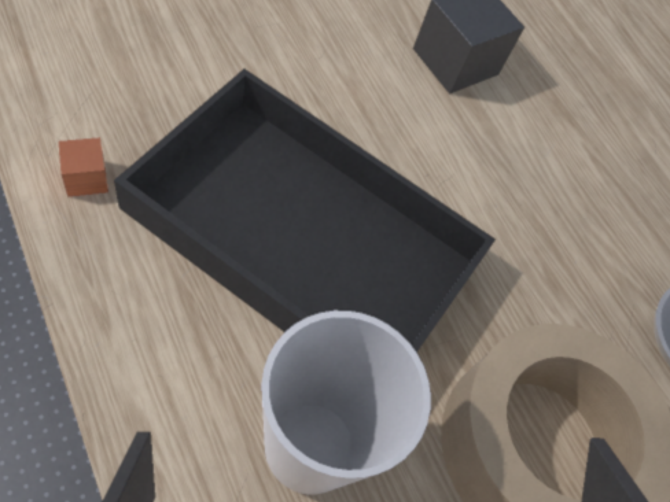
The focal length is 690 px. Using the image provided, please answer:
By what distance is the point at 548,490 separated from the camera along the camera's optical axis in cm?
34.4

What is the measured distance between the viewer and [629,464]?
1.223ft

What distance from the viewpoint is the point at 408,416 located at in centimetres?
30.8

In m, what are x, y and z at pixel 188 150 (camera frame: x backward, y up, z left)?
(-0.455, 0.066, 0.096)

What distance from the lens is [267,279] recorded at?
1.385ft

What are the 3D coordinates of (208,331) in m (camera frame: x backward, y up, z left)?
(-0.402, -0.047, 0.074)

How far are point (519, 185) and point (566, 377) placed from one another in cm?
15.2

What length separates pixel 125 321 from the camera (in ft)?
1.299

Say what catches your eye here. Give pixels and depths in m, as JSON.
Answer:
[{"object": "cup", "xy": [341, 401], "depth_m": 0.375}, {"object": "tray", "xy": [299, 216], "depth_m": 0.448}, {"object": "cube", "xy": [83, 166], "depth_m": 0.412}]

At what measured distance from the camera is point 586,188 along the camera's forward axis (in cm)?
50.8

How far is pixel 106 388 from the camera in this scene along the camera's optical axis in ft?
1.233

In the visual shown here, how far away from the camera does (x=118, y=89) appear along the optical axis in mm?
475
